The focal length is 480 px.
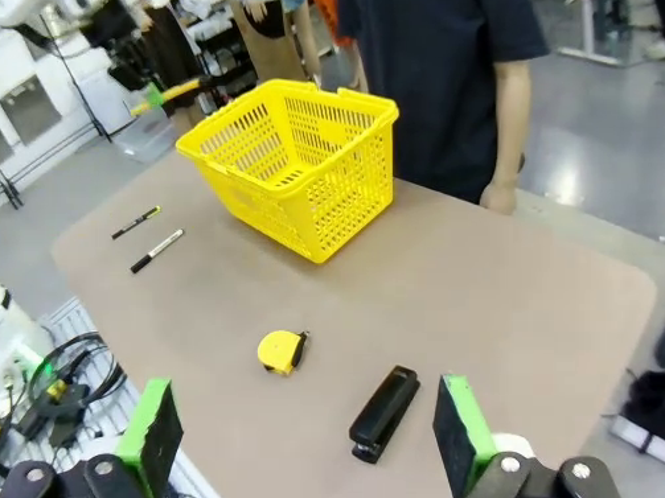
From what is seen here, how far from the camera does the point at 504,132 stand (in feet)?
3.009

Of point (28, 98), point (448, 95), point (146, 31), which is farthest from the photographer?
point (28, 98)

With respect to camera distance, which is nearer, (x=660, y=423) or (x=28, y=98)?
(x=660, y=423)

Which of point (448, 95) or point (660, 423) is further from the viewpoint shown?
point (660, 423)

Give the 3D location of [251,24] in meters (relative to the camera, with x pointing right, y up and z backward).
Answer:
(-0.375, 1.076, -2.098)

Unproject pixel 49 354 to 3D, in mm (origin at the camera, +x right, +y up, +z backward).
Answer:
(-647, -250, -952)

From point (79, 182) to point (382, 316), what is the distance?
141.84 inches

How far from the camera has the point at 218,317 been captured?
2.489 feet

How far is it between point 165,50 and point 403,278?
2.084 metres

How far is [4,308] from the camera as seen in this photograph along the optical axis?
35.01 inches

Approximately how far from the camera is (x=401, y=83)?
3.037 ft

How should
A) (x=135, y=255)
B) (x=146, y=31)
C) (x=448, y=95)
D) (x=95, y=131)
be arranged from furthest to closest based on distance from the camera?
1. (x=95, y=131)
2. (x=146, y=31)
3. (x=135, y=255)
4. (x=448, y=95)

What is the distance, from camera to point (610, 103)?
2.506 m

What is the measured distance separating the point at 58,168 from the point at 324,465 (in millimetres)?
4350

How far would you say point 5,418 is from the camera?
2.724 ft

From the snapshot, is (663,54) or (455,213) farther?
(663,54)

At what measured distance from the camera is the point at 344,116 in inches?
32.48

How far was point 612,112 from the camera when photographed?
7.982 feet

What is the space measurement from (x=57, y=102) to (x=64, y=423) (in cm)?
401.9

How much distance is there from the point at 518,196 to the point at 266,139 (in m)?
1.569

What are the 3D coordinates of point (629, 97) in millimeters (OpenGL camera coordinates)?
(1884, 930, -2502)

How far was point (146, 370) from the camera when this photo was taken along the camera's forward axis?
2.332 feet

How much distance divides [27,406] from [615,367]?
109.2cm
